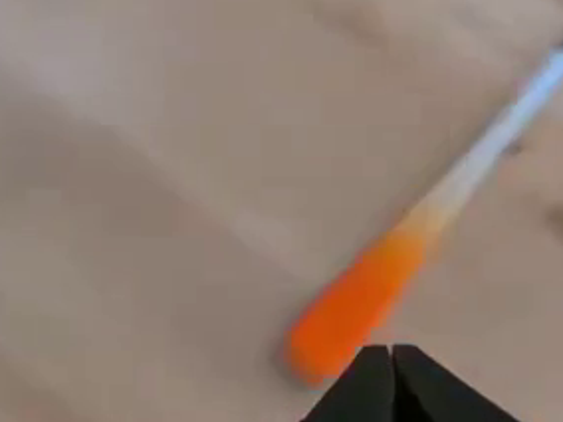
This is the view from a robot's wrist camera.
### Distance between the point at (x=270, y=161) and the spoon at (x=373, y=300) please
About 4.1 cm

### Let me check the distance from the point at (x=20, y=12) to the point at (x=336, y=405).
About 13.6 cm

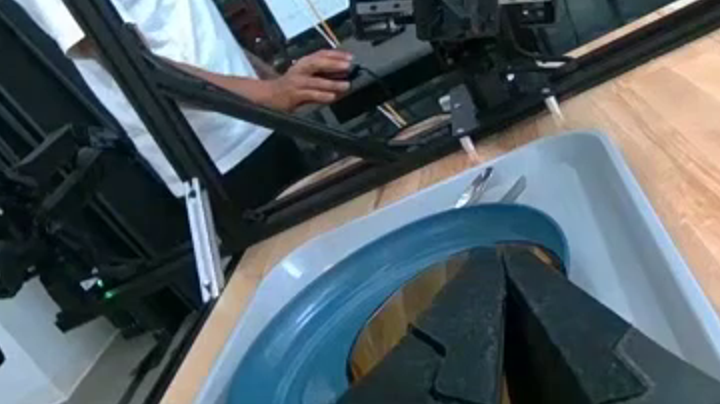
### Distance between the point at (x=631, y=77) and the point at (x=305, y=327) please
About 44.4 cm

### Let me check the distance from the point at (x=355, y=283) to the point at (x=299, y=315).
About 5.0 cm

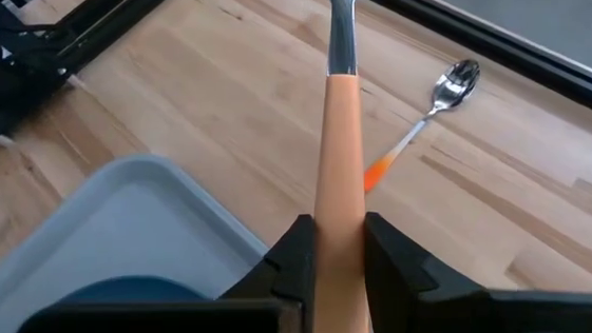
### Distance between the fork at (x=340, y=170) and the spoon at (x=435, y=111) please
About 27.5 cm

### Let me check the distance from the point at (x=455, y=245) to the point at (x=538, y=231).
About 7.0 cm

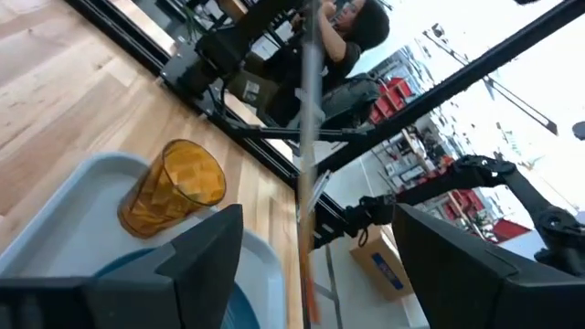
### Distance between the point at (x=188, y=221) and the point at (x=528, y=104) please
About 480.3 cm

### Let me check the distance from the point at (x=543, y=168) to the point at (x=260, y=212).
About 460.7 cm

